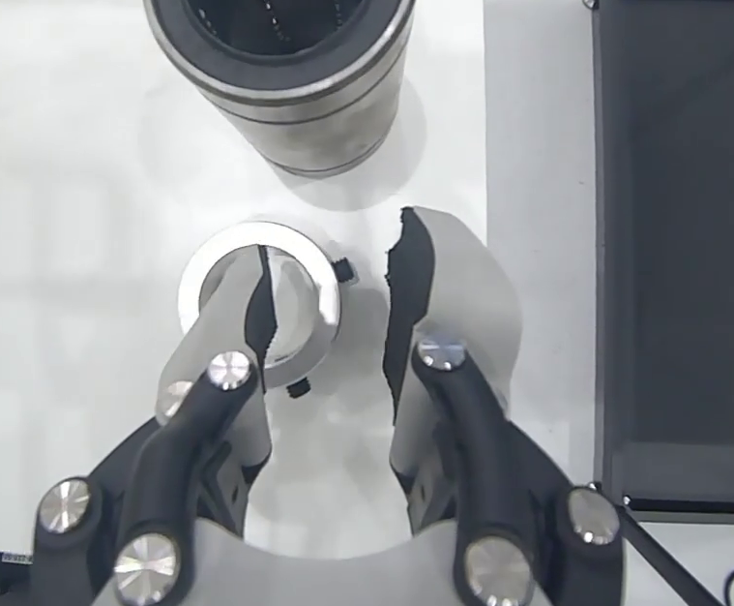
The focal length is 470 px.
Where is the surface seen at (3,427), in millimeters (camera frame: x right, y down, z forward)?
(-126, 44, 154)

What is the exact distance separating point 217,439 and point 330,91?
0.207ft

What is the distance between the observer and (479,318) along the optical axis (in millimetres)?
97

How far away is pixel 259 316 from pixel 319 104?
0.049 meters

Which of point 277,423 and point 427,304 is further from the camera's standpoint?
point 277,423

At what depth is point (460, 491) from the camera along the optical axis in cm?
7.1

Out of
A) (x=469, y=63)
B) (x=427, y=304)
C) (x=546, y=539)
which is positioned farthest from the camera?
(x=469, y=63)

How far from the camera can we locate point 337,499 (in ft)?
0.499

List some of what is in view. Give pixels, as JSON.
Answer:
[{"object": "small silver ring", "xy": [329, 305]}, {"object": "steel cylinder", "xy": [278, 44]}]

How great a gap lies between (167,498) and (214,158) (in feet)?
0.358

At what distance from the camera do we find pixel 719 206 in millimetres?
678

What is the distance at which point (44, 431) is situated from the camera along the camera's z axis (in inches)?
6.06

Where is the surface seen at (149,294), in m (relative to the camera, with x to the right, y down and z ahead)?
(-0.073, -0.002, 0.149)

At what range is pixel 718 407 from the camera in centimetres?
69.2

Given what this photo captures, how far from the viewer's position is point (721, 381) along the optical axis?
27.16 inches

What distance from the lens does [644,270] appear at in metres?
0.690

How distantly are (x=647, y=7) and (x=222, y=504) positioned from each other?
35.24 inches

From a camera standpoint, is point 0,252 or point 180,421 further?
point 0,252
